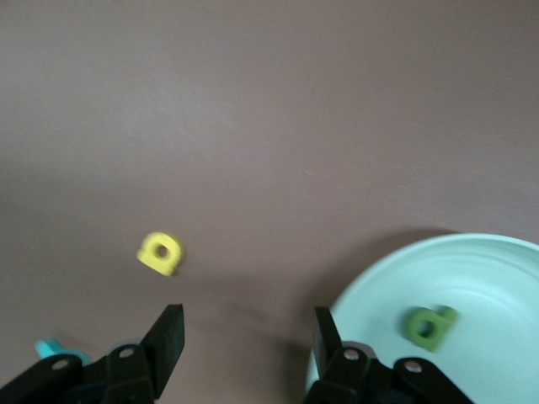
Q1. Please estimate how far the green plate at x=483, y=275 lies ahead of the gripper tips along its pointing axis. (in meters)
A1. About 0.050 m

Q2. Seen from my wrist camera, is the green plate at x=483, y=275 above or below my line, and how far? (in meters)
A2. Up 0.006 m

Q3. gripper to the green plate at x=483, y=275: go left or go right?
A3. Right

